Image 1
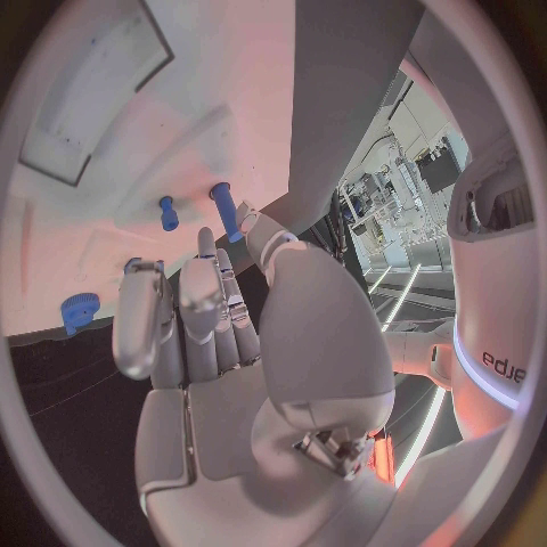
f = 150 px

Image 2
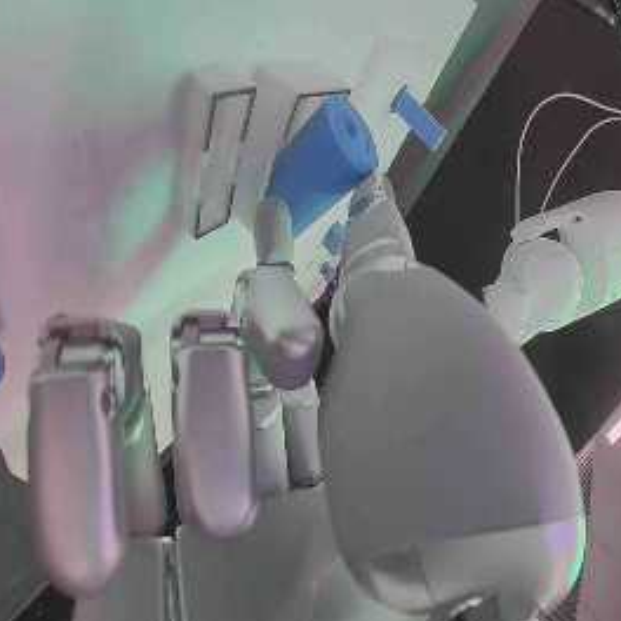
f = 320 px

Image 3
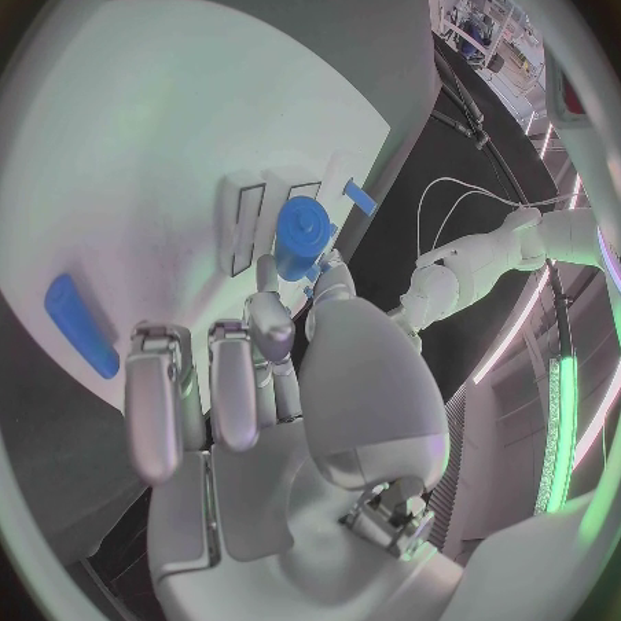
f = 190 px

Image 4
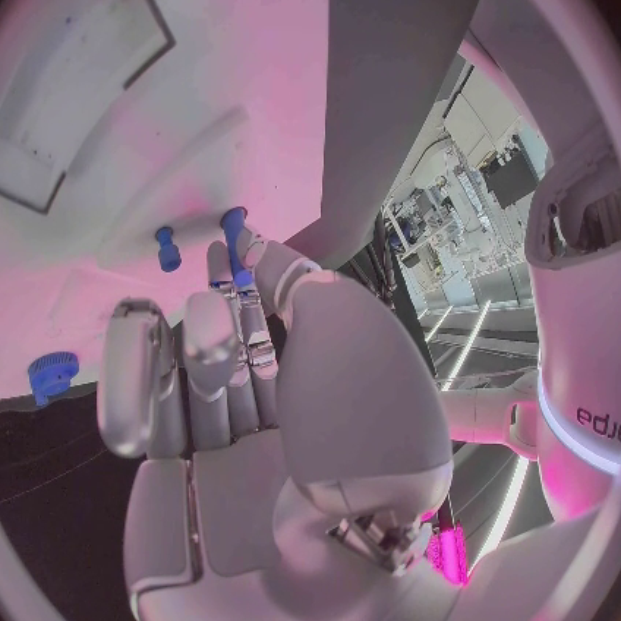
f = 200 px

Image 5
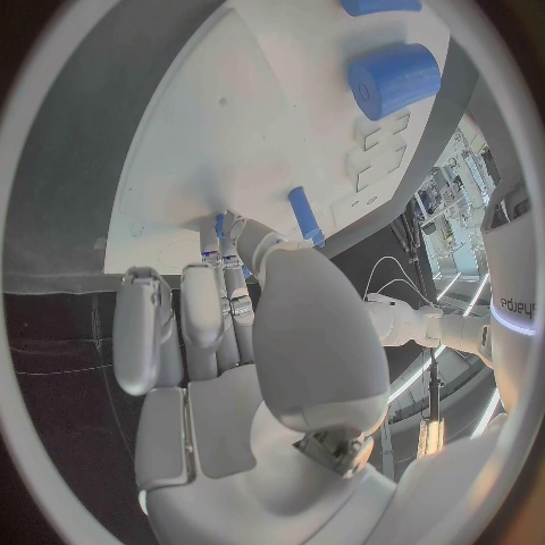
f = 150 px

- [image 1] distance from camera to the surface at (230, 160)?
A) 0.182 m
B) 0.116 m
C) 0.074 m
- B
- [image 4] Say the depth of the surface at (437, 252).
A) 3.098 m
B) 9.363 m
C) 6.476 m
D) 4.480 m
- A
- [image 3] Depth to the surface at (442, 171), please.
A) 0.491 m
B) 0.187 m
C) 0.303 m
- A
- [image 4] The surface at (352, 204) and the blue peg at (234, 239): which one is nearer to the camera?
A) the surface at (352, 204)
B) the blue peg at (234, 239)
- B
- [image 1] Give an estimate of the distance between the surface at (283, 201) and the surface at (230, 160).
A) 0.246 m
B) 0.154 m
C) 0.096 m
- B
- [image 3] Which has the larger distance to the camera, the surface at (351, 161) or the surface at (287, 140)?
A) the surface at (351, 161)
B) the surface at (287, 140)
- A
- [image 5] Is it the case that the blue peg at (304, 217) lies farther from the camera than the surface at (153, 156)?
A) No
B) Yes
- B
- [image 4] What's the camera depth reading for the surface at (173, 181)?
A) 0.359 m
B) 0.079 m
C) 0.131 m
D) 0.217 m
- B
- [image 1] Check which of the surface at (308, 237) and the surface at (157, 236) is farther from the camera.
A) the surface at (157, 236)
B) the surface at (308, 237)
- B
